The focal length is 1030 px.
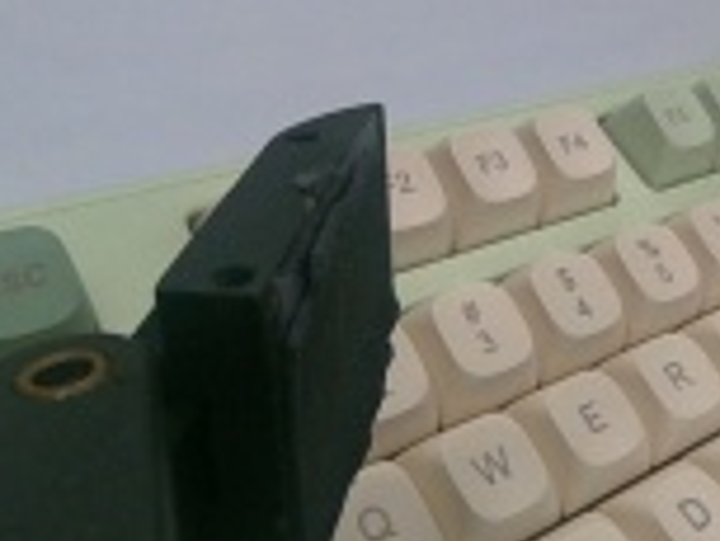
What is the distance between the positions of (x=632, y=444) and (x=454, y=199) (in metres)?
0.049

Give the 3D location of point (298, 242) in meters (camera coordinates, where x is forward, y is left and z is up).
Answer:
(0.079, 0.004, 0.002)

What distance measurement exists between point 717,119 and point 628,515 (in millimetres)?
93

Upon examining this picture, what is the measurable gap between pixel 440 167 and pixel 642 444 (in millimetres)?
55

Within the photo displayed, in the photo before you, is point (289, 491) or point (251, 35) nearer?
point (289, 491)

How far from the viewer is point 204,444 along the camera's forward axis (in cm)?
7.6

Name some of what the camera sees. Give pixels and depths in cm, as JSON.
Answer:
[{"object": "keyboard", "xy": [694, 312], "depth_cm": 17.1}]

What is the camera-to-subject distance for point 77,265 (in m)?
0.151

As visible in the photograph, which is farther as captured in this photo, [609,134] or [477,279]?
[609,134]

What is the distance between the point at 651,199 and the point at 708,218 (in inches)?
0.53

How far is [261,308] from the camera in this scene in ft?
0.234

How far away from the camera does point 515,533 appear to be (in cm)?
13.8

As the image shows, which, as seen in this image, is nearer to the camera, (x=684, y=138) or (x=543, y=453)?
(x=543, y=453)

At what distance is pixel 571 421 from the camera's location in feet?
0.486

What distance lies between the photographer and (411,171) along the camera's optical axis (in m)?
0.164

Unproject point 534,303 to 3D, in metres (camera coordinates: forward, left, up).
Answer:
(0.157, -0.027, -0.005)

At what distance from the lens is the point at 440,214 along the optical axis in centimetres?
16.2

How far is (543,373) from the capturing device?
15.6 centimetres
